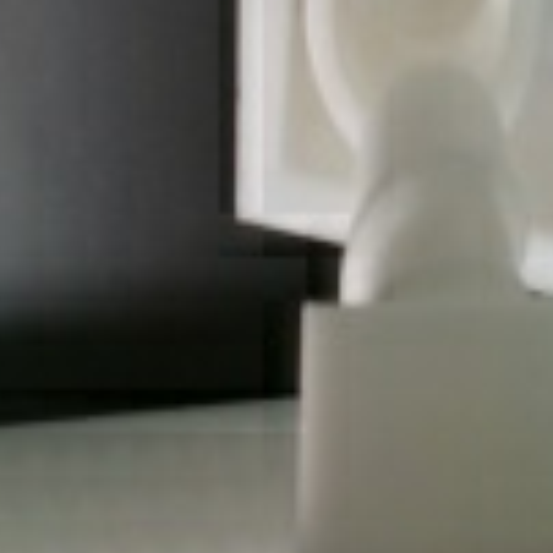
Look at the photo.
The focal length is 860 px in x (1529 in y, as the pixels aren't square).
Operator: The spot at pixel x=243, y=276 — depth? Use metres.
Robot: ~0.185 m.
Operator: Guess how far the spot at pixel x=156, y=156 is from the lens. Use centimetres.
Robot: ~17.6 cm.
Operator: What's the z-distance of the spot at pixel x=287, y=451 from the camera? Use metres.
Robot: ~0.192 m.
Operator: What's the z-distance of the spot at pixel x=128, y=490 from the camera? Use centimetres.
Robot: ~19.8 cm.
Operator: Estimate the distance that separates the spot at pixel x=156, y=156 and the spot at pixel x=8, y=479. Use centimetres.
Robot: ~6.3 cm.
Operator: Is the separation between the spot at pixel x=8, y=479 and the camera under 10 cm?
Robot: No.
